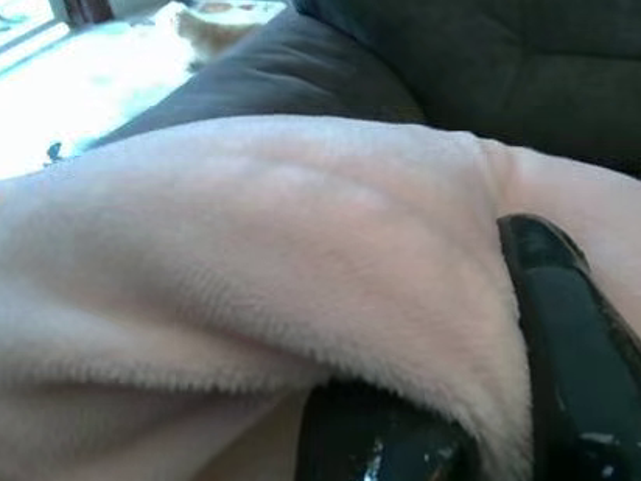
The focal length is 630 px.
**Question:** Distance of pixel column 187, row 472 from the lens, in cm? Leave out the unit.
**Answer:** 7.2

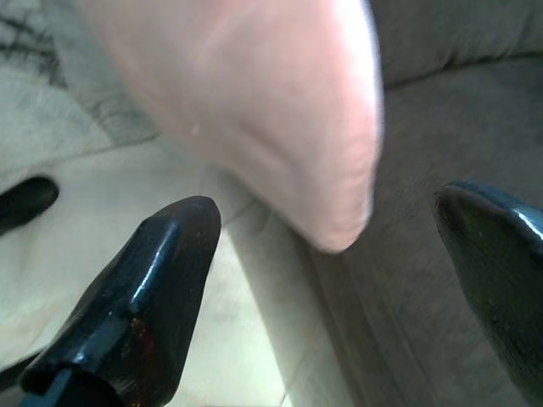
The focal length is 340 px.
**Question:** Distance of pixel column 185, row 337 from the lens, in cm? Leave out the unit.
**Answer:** 7.4

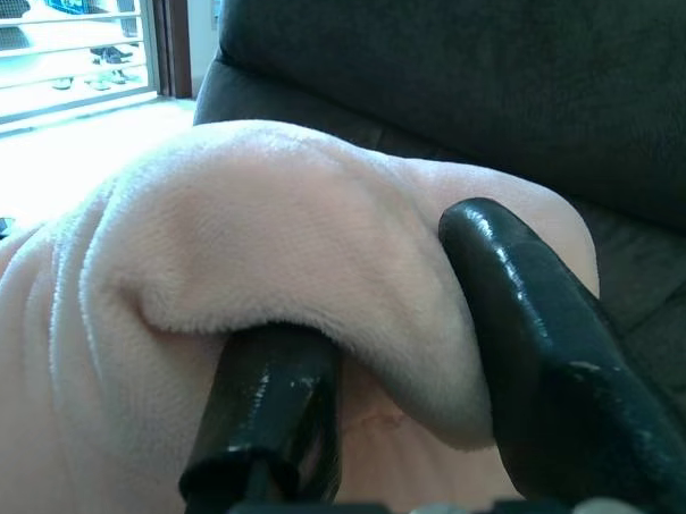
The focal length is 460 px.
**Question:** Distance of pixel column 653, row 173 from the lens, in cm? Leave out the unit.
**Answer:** 36.6

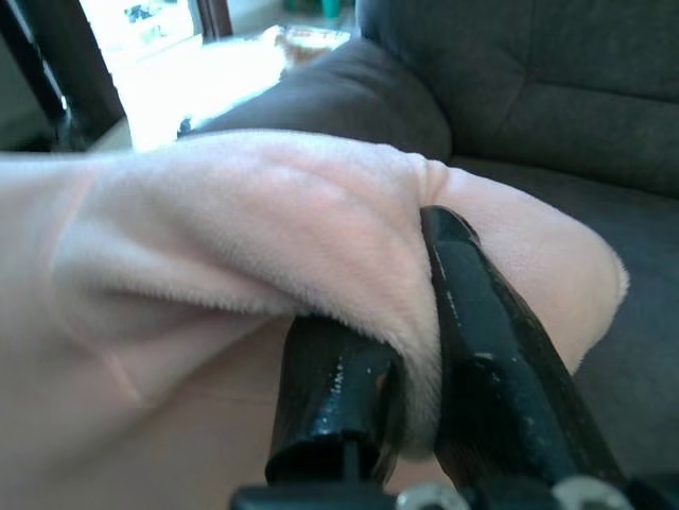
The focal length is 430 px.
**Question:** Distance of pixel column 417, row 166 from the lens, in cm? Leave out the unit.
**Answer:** 10.6

